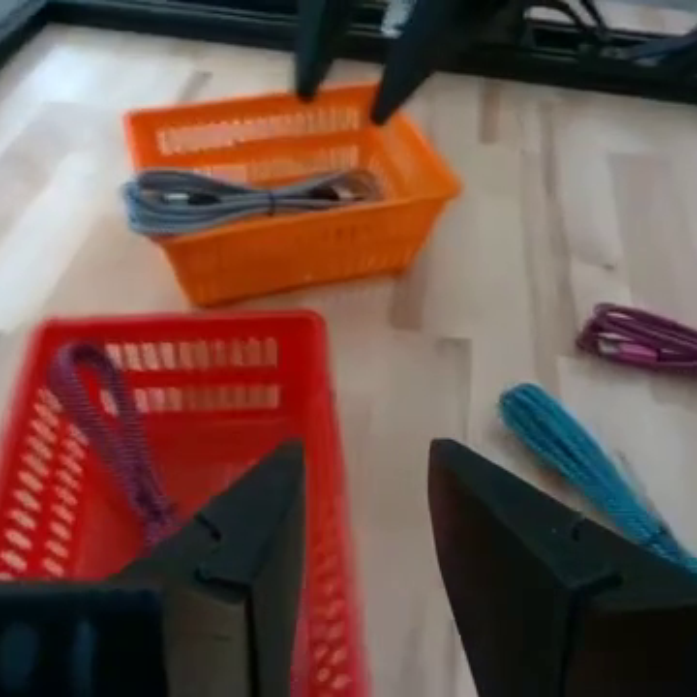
### What direction, left or right, puts the gripper in line with the red basket seen at [250, 415]? Tell me briefly.
Left for the red basket seen at [250, 415].

### from the fingertips, is the orange basket seen at [355, 241] under 9 cm away
No.

### Along the approach direction, how far is the red basket seen at [250, 415] past the fingertips in centimetres? No need to be exact. Tell me briefly.
Something like 15 cm.

